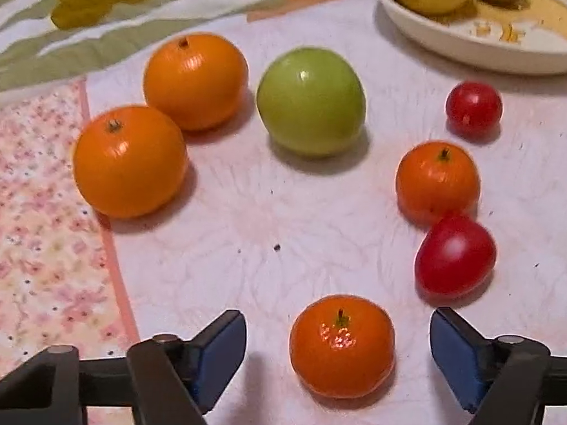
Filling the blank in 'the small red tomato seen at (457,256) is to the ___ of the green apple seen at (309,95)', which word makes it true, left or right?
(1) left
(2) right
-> (2) right
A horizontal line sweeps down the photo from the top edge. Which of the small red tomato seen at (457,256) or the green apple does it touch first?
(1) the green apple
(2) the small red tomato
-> (1) the green apple
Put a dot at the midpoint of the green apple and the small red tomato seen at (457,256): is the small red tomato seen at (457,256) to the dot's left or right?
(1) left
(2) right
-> (2) right
